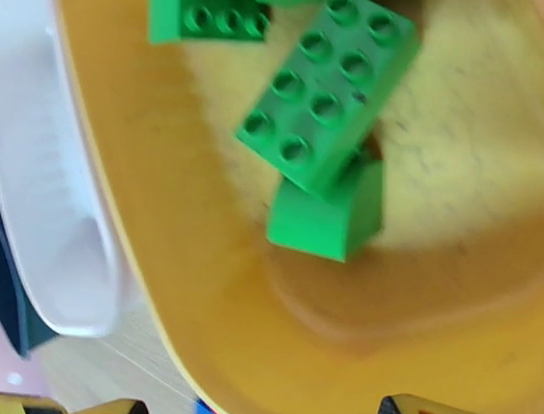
what's the real distance the white tray at column 48, row 189 to the yellow tray at column 130, row 147
Round it.
~0.17m.
What's the depth of pixel column 370, row 148 in this frame? Round it.
~0.16m.
what is distance of the white tray at column 48, row 189 to the camera
Round it.
~0.31m.
What is the range offset of the yellow tray at column 130, row 147 behind pixel column 375, row 103? Round it.
~0.04m.
Pixel column 370, row 148 is how far from pixel column 430, row 76? Round it.
~0.04m.
With pixel column 430, row 76 as zero, what's the depth of pixel column 162, row 362? Round it.
~0.16m.
